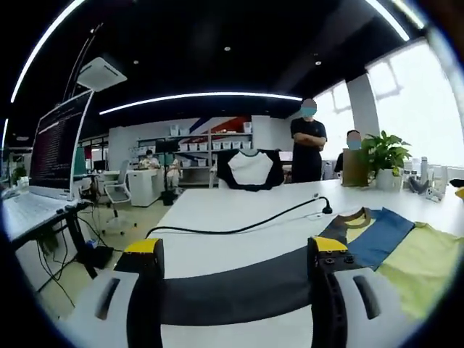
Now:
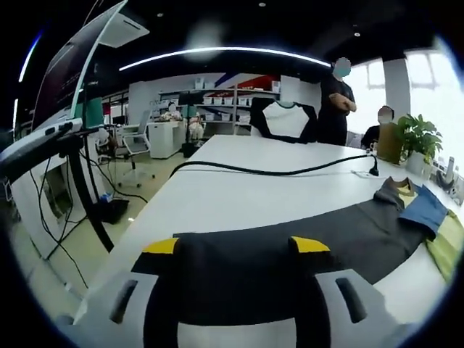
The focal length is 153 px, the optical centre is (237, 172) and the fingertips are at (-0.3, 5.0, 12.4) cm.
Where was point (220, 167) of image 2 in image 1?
[184, 231]
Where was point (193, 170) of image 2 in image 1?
[164, 232]
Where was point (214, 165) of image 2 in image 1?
[179, 229]
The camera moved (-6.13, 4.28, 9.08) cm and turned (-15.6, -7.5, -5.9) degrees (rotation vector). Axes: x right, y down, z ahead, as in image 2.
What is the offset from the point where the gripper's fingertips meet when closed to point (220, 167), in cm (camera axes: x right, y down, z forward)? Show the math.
Match in image 1: (184, 231)
Lens distortion: too large to triangulate
Depth: about 30.9 cm
Right of the camera = (x - centre x) * depth / focal length = (220 - 237) * 30.9 / 153 = -3.4 cm
Down from the camera = (y - centre y) * depth / focal length = (167 - 172) * 30.9 / 153 = -1.0 cm
From the fingertips = (right, down, depth) - fingertips = (-3.4, -1.0, 30.9) - (-0.3, 5.0, 12.4) = (-3.1, -6.0, 18.5) cm
Between the fingers? no
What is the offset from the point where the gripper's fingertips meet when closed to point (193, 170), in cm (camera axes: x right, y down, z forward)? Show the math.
Match in image 1: (164, 232)
Lens distortion: too large to triangulate
Depth: about 29.2 cm
Right of the camera: about -8.7 cm
Down from the camera: about -0.4 cm
From the fingertips = (right, down, depth) - fingertips = (-8.7, -0.4, 29.2) - (-0.3, 5.0, 12.4) = (-8.4, -5.4, 16.8) cm
Between the fingers? no
